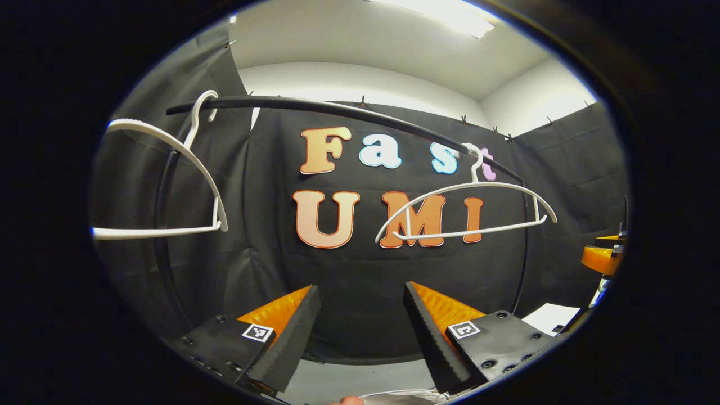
The z-distance from the camera to the black rail at column 337, row 108 is 7.5 inches.
Taking the spot at pixel column 245, row 322 as the reference, the spot at pixel column 234, row 247 is farther away by 23.7 inches.
The distance from the camera to the spot at pixel column 237, row 144 is 29.1 inches.
From the look of it, the spot at pixel column 256, row 177 is 31.6 inches from the camera.
Between the spot at pixel column 491, row 152 and the spot at pixel column 508, row 222, the one lying at greater depth is the spot at pixel column 491, row 152.
The estimated distance from the black rail at column 337, row 108 to the spot at pixel column 462, row 156 is 37.2 inches.
Measured from the camera, the spot at pixel column 462, row 156 is 34.7 inches away.
The spot at pixel column 256, row 177 and the spot at pixel column 508, row 222 sit about 56.1 inches from each other.
